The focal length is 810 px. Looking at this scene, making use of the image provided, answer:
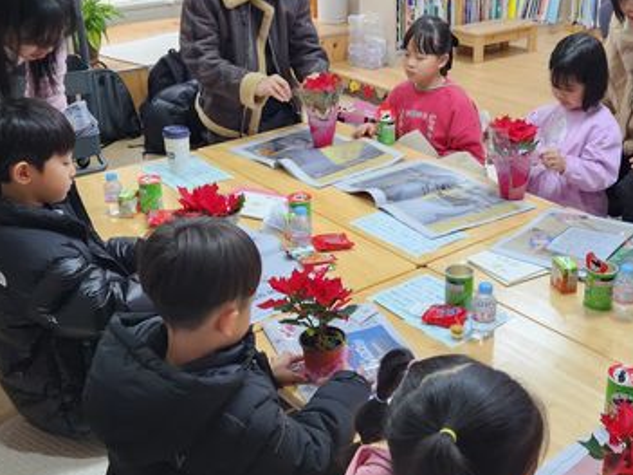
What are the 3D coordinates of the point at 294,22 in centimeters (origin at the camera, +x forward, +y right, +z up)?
(286, -8, 76)

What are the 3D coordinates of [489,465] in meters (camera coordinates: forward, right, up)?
(0.94, 0.20, -0.26)

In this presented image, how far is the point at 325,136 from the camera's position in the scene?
2.55m

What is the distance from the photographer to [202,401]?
124cm

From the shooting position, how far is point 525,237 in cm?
194

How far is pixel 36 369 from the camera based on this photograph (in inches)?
79.7

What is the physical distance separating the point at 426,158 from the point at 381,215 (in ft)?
1.49

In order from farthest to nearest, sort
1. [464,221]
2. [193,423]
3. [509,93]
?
[509,93] > [464,221] > [193,423]

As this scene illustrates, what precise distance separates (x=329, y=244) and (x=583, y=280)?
585 millimetres

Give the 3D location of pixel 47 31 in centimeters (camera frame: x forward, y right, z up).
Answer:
(183, -60, 46)

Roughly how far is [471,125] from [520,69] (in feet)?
8.31

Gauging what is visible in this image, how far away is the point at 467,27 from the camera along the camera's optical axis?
17.3 feet

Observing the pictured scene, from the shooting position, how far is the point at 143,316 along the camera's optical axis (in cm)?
143

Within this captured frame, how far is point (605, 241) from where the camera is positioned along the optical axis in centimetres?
190

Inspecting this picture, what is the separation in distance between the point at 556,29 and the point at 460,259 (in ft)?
15.8

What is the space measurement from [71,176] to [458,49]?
3953 millimetres

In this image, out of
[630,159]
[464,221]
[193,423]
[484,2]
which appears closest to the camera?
[193,423]

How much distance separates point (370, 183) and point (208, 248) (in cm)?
106

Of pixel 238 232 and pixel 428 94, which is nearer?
pixel 238 232

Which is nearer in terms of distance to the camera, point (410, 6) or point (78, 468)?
point (78, 468)

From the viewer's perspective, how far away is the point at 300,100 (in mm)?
2728

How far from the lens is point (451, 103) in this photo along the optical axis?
9.04 ft

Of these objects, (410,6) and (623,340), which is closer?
(623,340)
